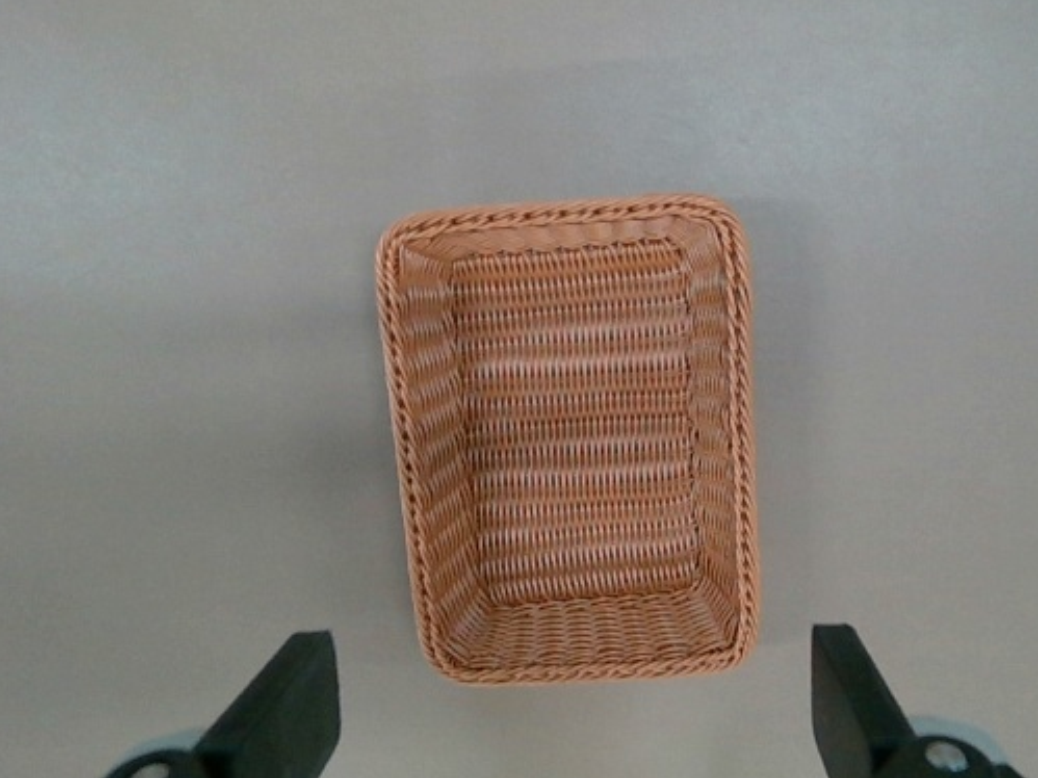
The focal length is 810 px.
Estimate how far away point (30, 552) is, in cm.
62.3
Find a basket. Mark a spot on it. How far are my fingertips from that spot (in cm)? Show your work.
Where the fingertips would meet: pixel (575, 641), depth ≈ 16.4 cm
Basket: pixel (566, 340), depth ≈ 58.9 cm
Forward = object depth − fingertip depth = 58.9 − 16.4 = 42.5 cm
Right of the fingertips ≈ -3.4 cm
Down from the fingertips ≈ -6.6 cm
Distance = √(forward² + right² + down²) = √(42.5² + (-3.4)² + (-6.6)²) = 43.1 cm
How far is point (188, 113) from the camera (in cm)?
56.9
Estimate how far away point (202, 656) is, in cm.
63.7
